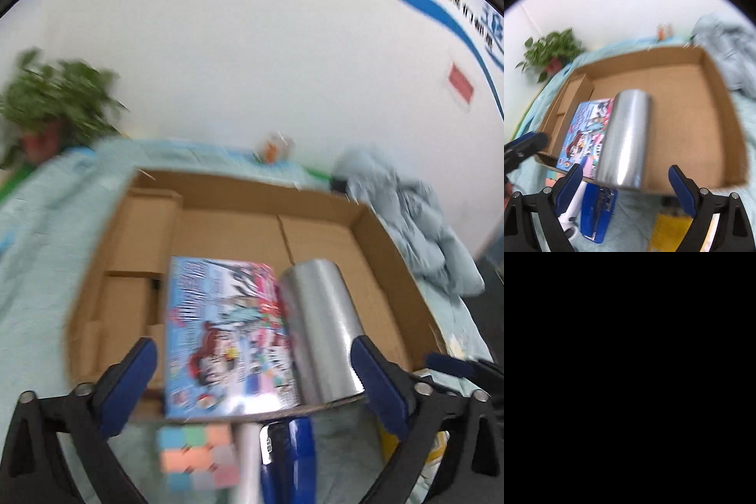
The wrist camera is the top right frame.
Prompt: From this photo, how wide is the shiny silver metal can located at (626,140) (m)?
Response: I'd estimate 0.066 meters.

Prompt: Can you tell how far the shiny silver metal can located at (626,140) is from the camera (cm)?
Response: I'd say 17.0 centimeters.

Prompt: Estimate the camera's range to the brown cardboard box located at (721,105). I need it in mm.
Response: The camera is 184 millimeters from the brown cardboard box located at (721,105).

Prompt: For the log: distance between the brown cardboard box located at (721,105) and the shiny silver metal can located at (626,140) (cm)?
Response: Straight line: 20.2 centimeters.

